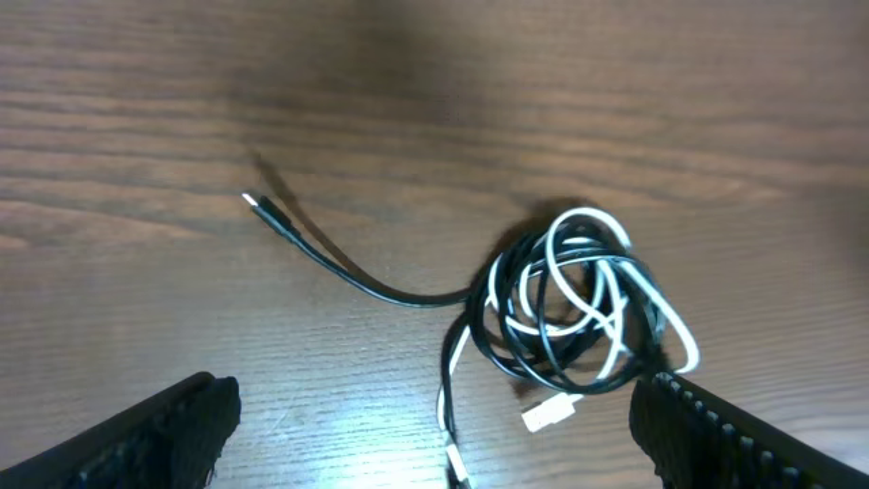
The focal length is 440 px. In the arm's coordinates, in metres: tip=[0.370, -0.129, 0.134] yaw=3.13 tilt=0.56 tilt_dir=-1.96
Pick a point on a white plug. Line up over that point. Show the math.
White plug: pixel (551, 416)
Spot straight below the gripper: (374, 322)
Gap right in the picture: about 0.093 m
Gap up in the picture: about -0.049 m
Picture right, in the arm's axes = (cos(yaw), sin(yaw)) = (cos(3.13), sin(3.13)) = (-1.000, 0.012)
Picture up, in the arm's axes = (-sin(yaw), cos(yaw)) = (-0.012, -1.000)
Move = gap right * picture right + gap up * picture up = 0.093 * (-1.000, 0.012) + (-0.049) * (-0.012, -1.000) = (-0.092, 0.050) m
Target = tip + move = (0.370, -0.129) + (-0.092, 0.050) = (0.278, -0.079) m
Distance to move = sqrt((-0.092)^2 + 0.050^2) = 0.105 m
Lined up to begin with (within 0.02 m)? 0.105 >= 0.02, so no
